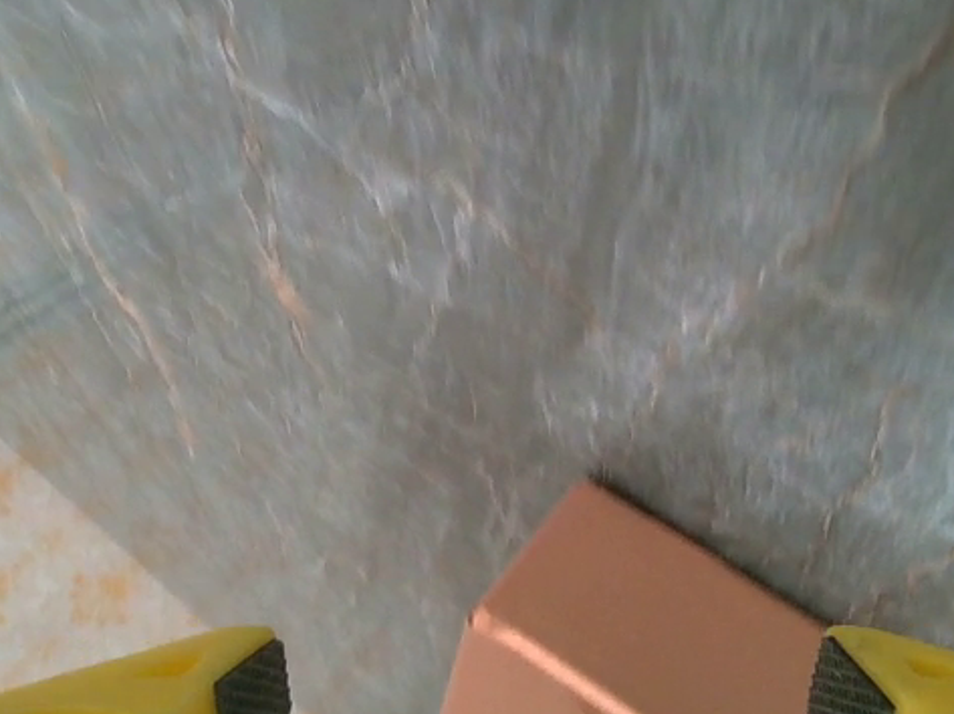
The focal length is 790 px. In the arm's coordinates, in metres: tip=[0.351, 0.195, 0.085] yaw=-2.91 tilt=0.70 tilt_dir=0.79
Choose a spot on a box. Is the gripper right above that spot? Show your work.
Box: pixel (638, 612)
Where the gripper would land: (777, 343)
Offset right in the picture: about -0.006 m
Offset up in the picture: about -0.059 m
Picture right, in the arm's axes = (cos(yaw), sin(yaw)) = (cos(-2.91), sin(-2.91)) = (-0.973, -0.230)
Picture up, in the arm's axes = (-sin(yaw), cos(yaw)) = (0.230, -0.973)
Move = offset right * picture right + offset up * picture up = -0.006 * (-0.973, -0.230) + (-0.059) * (0.230, -0.973) = (-0.008, 0.059) m
Target = tip + move = (0.351, 0.195) + (-0.008, 0.059) = (0.343, 0.254) m
Distance to move = sqrt((-0.008)^2 + 0.059^2) = 0.060 m
Lined up (within 0.02 m)? 0.060 >= 0.02, so no
